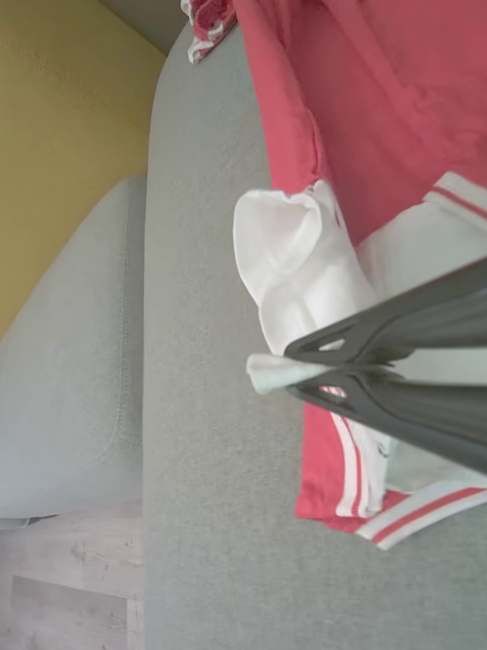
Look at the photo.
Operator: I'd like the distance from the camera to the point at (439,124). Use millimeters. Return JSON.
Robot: {"answer_mm": 201}
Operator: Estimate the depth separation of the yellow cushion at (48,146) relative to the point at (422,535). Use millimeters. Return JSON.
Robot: {"answer_mm": 603}
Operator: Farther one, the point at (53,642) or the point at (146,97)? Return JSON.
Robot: {"answer": "point at (53,642)"}
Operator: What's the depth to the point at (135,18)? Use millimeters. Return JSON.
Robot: {"answer_mm": 859}
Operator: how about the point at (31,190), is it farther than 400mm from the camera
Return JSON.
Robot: {"answer": true}
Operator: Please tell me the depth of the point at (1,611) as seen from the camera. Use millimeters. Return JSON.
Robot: {"answer_mm": 1757}
